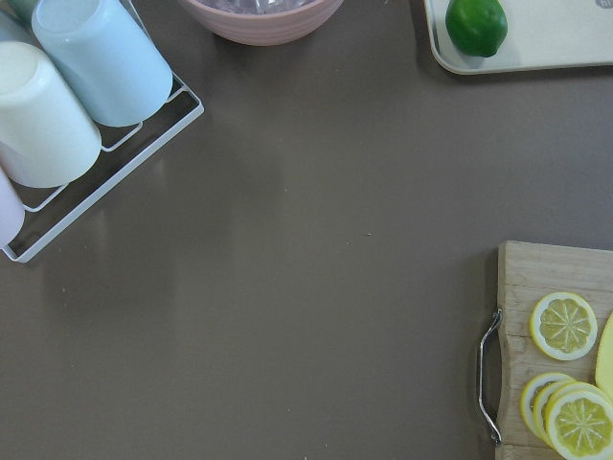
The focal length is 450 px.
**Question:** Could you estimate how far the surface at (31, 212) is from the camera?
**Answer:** 42.2 centimeters.

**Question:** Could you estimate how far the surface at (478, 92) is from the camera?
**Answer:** 45.5 centimeters.

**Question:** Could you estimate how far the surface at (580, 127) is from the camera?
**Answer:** 44.7 centimeters.

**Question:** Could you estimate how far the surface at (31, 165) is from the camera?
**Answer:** 31.2 centimeters.

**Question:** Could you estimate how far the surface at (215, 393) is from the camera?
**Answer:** 39.1 centimeters.

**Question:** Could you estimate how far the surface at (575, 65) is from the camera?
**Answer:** 45.5 centimeters.

